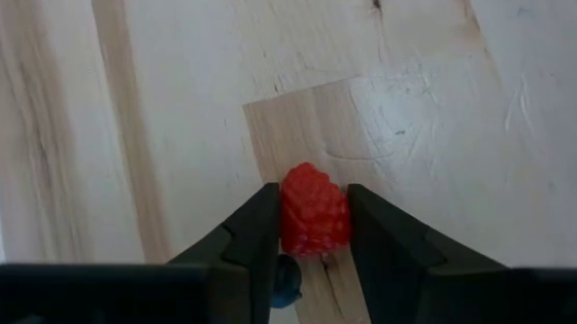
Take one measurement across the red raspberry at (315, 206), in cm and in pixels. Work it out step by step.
True size ≈ 2.6 cm
Opposite edges: (315, 167), (315, 254)
Size in the image = 254 - 167 = 87 px
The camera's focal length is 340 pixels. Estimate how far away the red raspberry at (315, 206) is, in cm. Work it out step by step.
Distance from the camera = focal length · true size / size in the image = 340 · 2.6 / 87 = 10.2 cm
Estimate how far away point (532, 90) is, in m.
0.117
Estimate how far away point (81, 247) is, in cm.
10.9
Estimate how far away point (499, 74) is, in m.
0.118
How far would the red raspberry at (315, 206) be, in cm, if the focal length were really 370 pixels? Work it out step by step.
Distance from the camera = focal length · true size / size in the image = 370 · 2.6 / 87 = 11.1 cm
